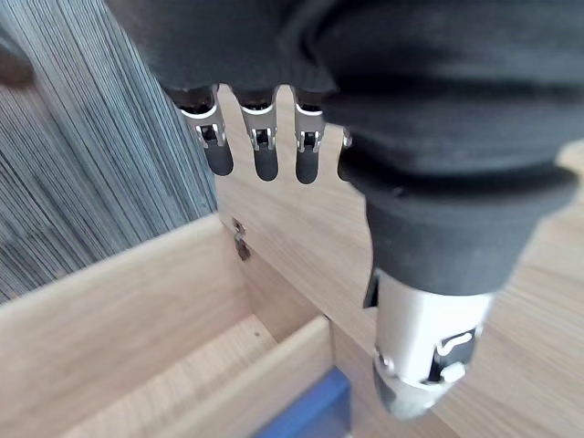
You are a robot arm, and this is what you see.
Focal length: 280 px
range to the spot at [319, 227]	14.0 in
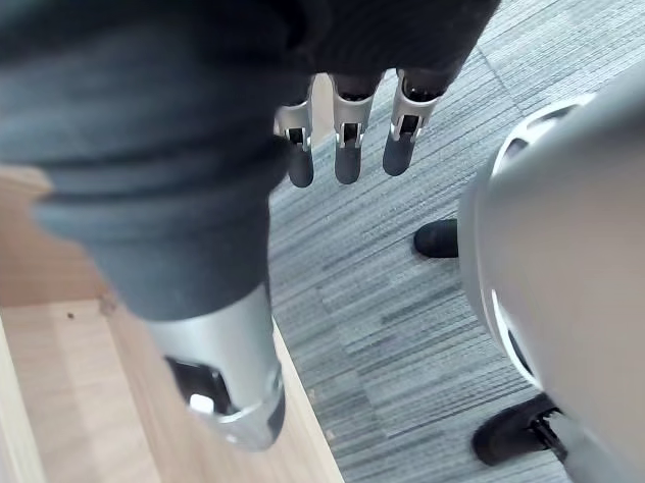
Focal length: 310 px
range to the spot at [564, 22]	21.1 in
